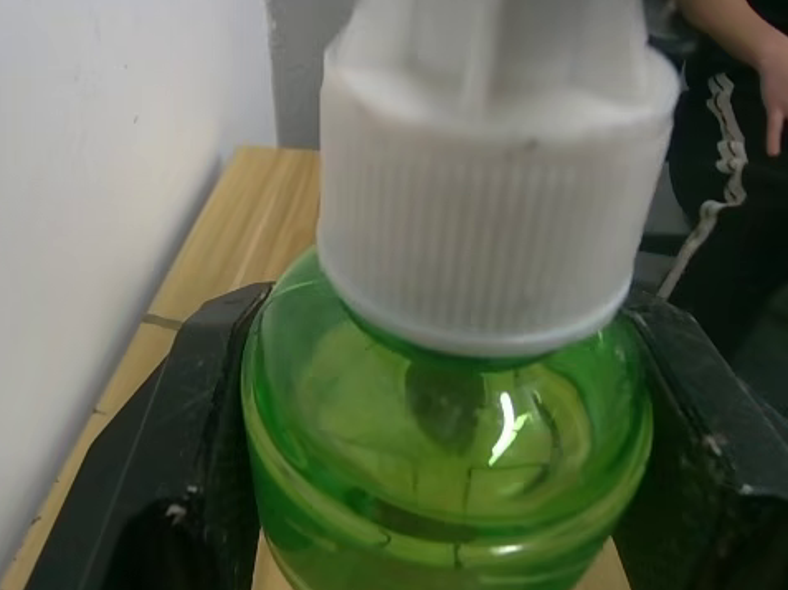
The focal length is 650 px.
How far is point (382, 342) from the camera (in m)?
0.06
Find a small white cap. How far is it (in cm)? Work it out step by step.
Pixel: (476, 256)
Edges: (322, 97), (673, 105)
Apparent span = √((673 - 322)² + (105 - 97)²) = 351 px
Real span ≈ 3.0 cm
Depth = focal length × real span / apparent span = 650 × 3.0 / 351 = 5.6 cm
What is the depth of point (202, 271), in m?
0.44
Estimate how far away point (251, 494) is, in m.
0.07
